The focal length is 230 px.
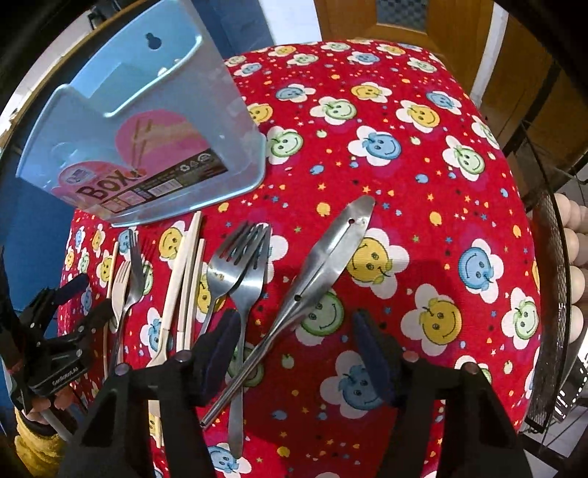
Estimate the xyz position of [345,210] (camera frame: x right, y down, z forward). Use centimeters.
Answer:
(3.2, -2.8, 13.7)

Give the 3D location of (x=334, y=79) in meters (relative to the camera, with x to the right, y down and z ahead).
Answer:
(0.041, -0.179, 0.176)

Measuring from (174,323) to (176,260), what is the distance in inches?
1.85

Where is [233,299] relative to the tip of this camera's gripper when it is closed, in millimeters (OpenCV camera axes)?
(-39, -9, 5)

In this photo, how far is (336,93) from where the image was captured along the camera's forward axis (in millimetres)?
169

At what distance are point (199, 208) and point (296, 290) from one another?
0.101 meters

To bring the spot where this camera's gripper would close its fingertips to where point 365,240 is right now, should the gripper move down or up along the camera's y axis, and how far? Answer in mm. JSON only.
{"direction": "up", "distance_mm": 45}

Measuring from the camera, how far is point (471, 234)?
114 millimetres

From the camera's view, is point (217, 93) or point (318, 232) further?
point (318, 232)

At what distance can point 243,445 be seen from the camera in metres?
0.111

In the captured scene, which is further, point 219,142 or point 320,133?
point 320,133

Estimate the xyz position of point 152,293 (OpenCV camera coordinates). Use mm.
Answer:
(-115, 31, 155)

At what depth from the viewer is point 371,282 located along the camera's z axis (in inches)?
4.86

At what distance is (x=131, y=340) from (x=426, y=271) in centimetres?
23.3

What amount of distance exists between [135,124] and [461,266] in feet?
0.649

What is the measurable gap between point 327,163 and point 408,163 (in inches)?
2.31

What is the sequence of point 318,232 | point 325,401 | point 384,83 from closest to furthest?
point 325,401
point 318,232
point 384,83

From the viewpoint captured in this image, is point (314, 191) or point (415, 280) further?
point (314, 191)

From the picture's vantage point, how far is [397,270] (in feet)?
0.400

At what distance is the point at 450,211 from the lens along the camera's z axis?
121 mm

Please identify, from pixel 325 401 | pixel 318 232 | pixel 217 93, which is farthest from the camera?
pixel 318 232

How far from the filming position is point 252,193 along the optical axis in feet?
0.516

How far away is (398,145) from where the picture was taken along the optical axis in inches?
5.55

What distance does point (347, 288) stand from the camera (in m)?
0.126

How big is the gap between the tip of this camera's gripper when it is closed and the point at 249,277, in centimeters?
3.7

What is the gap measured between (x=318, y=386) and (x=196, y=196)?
15.2cm

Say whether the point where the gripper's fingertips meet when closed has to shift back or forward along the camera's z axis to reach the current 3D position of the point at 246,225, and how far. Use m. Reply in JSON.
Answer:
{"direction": "forward", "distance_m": 0.021}
